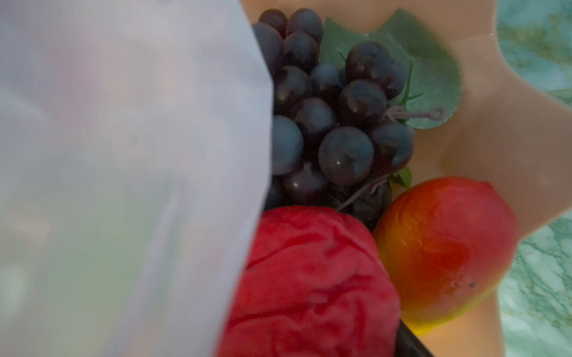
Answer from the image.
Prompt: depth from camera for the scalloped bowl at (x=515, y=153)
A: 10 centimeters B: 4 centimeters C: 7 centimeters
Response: A: 10 centimeters

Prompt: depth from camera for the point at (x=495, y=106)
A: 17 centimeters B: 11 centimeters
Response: B: 11 centimeters

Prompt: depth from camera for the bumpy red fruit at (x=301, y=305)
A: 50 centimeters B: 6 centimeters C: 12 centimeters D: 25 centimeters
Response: B: 6 centimeters

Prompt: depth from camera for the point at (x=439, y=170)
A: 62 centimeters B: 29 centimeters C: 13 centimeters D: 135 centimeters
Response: C: 13 centimeters

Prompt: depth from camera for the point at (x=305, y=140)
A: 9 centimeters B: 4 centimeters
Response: A: 9 centimeters

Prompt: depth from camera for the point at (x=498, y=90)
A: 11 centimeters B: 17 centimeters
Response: A: 11 centimeters

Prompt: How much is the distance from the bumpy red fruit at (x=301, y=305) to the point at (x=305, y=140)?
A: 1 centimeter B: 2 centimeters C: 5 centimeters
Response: C: 5 centimeters

